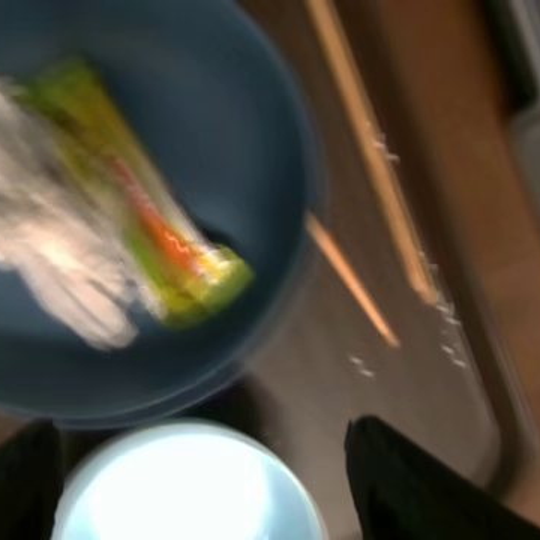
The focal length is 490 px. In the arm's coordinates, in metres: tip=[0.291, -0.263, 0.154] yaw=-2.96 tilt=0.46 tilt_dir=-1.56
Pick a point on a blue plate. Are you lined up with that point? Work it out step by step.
Blue plate: pixel (185, 59)
Going straight down, the gripper lands at: (172, 339)
Error right in the picture ~ 0.004 m
Error up in the picture ~ 0.134 m
Picture right, in the arm's axes = (cos(yaw), sin(yaw)) = (cos(-2.96), sin(-2.96)) = (-0.984, -0.181)
Picture up, in the arm's axes = (-sin(yaw), cos(yaw)) = (0.181, -0.984)
Move = error right * picture right + error up * picture up = 0.004 * (-0.984, -0.181) + 0.134 * (0.181, -0.984) = (0.020, -0.133) m
Goal = tip + move = (0.291, -0.263) + (0.020, -0.133) = (0.311, -0.396) m
Distance to move = sqrt(0.020**2 + (-0.133)**2) = 0.134 m
Lined up (within 0.02 m)? 0.134 >= 0.02, so no
